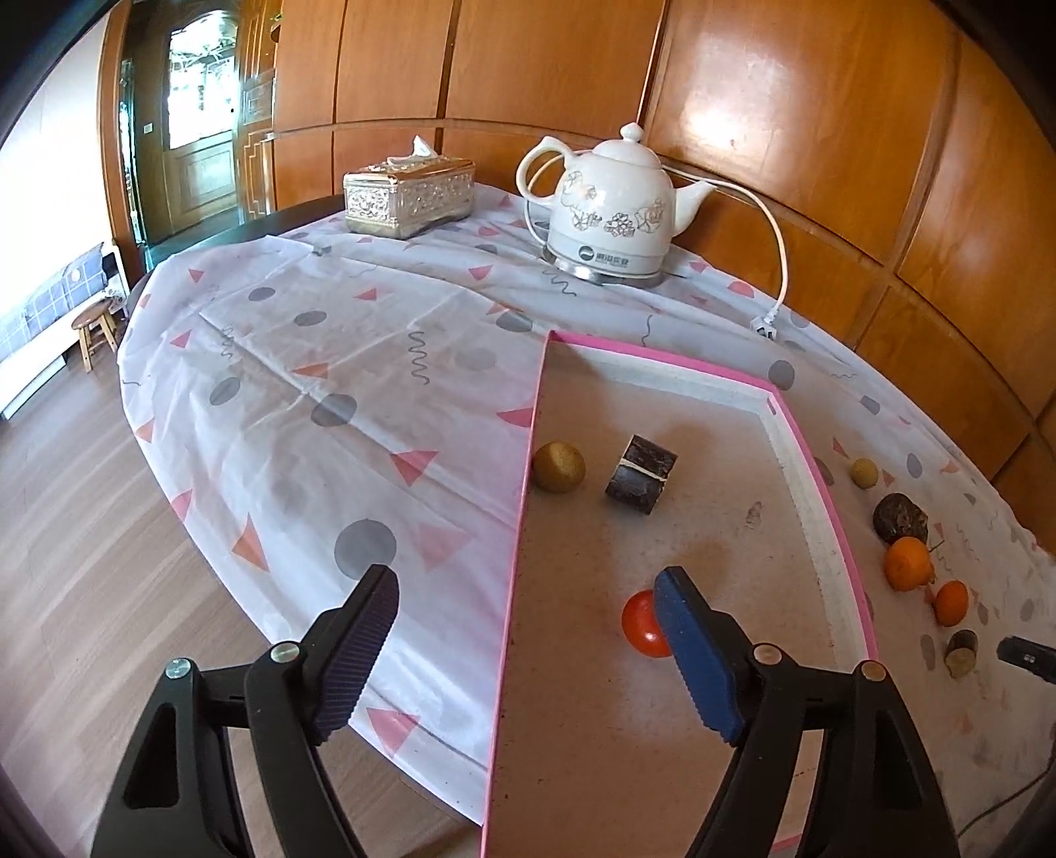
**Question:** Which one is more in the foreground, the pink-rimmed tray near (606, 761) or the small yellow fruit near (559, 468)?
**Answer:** the pink-rimmed tray

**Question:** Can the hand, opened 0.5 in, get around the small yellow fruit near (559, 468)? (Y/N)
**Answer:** N

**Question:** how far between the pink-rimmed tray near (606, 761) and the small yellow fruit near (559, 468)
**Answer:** 13.4 cm

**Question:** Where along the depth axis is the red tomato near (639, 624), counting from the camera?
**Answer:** 14.9 cm

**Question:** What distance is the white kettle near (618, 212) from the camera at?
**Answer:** 36.1 cm

